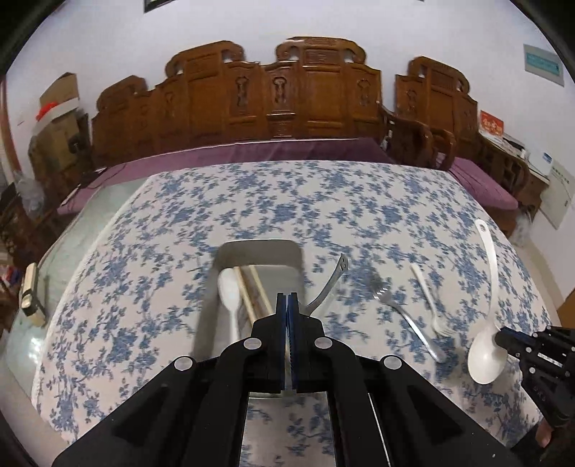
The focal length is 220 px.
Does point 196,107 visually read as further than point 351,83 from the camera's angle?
Yes

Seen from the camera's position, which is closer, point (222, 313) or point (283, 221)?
point (222, 313)

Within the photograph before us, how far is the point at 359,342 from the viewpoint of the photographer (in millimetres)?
251

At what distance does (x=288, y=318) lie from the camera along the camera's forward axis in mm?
103

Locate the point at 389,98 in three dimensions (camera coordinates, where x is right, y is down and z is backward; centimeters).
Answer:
(63.6, -90.6, -104.3)

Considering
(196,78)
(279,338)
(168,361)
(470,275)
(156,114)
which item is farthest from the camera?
(156,114)

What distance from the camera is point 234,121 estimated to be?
111.9cm

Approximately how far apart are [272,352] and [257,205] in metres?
0.417

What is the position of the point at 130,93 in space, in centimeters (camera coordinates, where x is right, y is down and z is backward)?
(-108.5, -104.7, -96.9)

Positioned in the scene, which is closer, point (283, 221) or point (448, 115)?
point (283, 221)

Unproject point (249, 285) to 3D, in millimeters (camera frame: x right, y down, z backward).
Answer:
(-55, 59, -317)

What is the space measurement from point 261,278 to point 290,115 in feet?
3.609

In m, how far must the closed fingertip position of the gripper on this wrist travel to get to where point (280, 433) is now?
0.174

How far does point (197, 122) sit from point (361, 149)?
96.5 cm

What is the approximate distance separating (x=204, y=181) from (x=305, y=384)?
607mm

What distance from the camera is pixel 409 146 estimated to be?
777mm

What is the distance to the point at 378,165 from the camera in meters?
0.622

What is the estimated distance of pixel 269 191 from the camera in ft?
1.683

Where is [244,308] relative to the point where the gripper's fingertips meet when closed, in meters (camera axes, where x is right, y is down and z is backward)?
(-0.058, 0.052, -0.161)

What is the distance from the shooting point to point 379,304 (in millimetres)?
288

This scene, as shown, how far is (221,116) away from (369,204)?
3.567 ft

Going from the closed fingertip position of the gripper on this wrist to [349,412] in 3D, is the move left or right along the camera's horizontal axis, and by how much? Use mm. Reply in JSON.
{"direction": "right", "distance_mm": 18}

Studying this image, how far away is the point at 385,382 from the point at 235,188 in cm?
53.8

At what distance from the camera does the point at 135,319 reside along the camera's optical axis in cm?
27.2

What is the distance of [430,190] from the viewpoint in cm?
52.0

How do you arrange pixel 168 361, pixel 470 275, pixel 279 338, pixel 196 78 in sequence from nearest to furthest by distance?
pixel 279 338
pixel 168 361
pixel 470 275
pixel 196 78

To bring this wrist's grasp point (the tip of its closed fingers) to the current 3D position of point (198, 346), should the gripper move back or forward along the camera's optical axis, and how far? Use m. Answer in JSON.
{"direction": "forward", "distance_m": 0.104}
